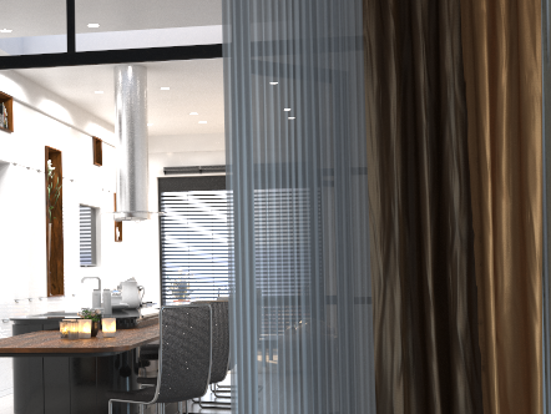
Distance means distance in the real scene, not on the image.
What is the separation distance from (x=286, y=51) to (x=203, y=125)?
39.5 ft

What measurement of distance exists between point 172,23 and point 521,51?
4.56 feet

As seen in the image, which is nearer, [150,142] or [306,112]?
[306,112]

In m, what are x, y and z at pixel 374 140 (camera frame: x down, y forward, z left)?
(-0.24, 4.07, -0.35)

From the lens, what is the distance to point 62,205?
1330 cm

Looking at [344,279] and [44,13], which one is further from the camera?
[44,13]

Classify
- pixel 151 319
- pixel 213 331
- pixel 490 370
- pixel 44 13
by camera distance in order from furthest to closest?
pixel 151 319, pixel 213 331, pixel 44 13, pixel 490 370

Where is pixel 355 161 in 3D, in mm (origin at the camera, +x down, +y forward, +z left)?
(-169, 4189, -297)

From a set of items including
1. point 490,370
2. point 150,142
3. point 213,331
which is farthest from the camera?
point 150,142

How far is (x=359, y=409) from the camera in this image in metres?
4.15

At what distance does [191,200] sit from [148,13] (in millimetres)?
12854

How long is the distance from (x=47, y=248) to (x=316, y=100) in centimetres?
879

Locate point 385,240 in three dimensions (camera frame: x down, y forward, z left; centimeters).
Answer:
(12, 403, -39)

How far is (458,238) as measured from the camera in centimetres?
408

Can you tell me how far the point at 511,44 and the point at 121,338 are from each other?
12.6ft

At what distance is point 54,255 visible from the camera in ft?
43.1

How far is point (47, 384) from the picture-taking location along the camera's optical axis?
27.3ft

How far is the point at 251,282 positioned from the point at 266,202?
31 cm

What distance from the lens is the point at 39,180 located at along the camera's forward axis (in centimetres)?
1234

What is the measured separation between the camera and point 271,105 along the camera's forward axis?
13.9ft

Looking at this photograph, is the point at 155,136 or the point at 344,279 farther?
the point at 155,136

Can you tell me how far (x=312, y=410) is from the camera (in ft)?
13.7

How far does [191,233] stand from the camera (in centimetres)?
1755
